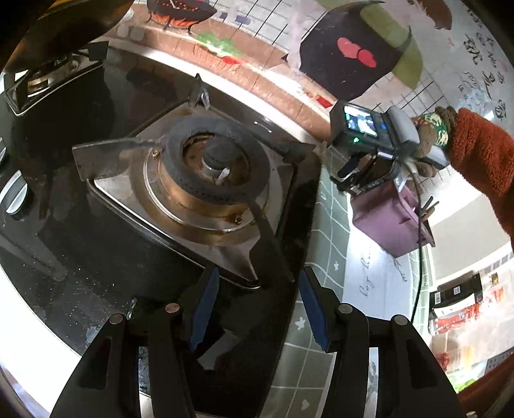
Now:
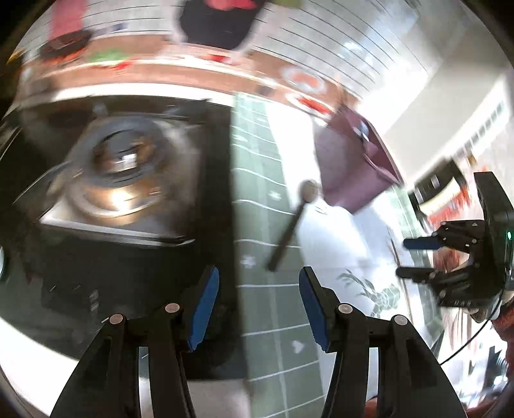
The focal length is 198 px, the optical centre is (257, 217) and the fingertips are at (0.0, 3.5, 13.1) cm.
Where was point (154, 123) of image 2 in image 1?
[259, 146]
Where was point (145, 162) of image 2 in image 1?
[233, 183]
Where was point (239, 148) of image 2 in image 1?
[322, 208]
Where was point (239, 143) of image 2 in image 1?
[323, 202]
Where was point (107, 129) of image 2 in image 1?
[206, 124]
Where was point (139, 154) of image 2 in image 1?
[230, 171]
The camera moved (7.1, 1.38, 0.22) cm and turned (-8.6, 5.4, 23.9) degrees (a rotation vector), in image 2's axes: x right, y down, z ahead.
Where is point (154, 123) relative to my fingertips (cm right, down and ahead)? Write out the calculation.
Match in image 1: (259, 146)
Lens distortion: too large to triangulate
Depth by eye ≈ 20.5 cm
Right of the camera ≈ -13.1 cm
Down from the camera ≈ -11.9 cm
Offset = (right, down, depth) − fingertips = (-13.1, -11.9, 20.5) − (0.0, 3.5, 13.1) = (-13.1, -15.4, 7.4) cm
If I closed now, would that point be between the fingertips? no
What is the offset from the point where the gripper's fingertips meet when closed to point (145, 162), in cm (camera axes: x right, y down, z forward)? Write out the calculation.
Match in image 1: (233, 183)
Lens distortion: too large to triangulate
Depth by eye ≈ 17.9 cm
Right of the camera ≈ -11.9 cm
Down from the camera ≈ -5.8 cm
Offset = (right, down, depth) − fingertips = (-11.9, -5.8, 17.9) − (0.0, 3.5, 13.1) = (-11.9, -9.3, 4.8) cm
If I closed now, would that point be between the fingertips? no
